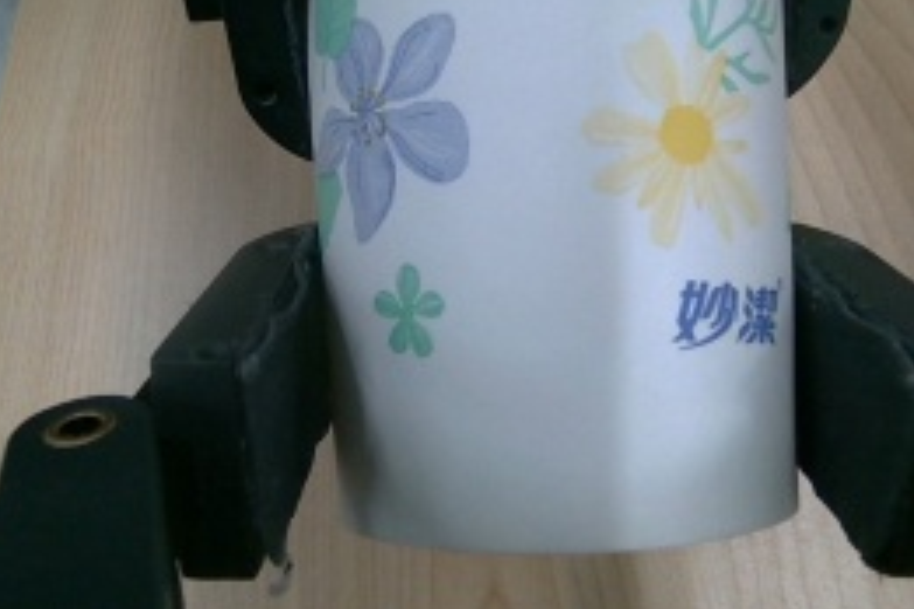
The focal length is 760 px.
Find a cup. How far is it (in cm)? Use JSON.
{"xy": [548, 78], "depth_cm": 6.7}
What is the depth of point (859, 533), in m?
0.074
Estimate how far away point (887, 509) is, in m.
0.070
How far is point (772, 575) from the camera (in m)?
0.147
